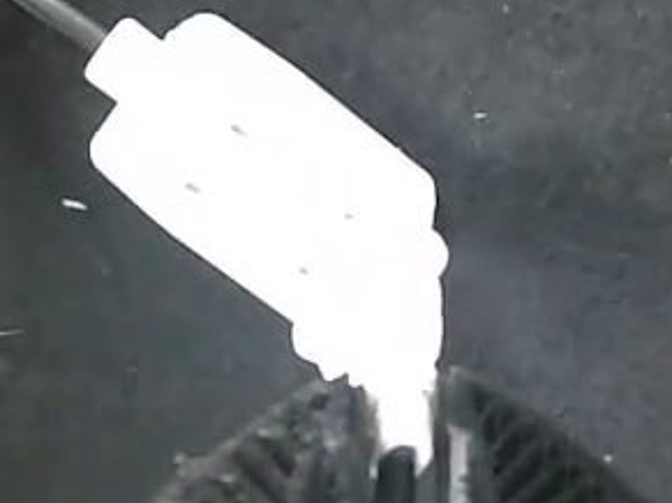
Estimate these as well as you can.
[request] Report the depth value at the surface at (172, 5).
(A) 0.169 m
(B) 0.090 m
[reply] A
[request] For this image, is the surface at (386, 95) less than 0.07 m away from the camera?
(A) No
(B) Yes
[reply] A
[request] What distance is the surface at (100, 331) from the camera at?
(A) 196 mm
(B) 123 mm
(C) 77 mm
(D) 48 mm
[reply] A
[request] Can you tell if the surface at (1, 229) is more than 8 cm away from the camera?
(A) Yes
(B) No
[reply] A
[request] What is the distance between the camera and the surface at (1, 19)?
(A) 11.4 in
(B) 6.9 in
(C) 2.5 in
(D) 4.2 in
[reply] B
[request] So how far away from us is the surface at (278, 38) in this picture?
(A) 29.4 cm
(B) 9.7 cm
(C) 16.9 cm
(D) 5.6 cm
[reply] C
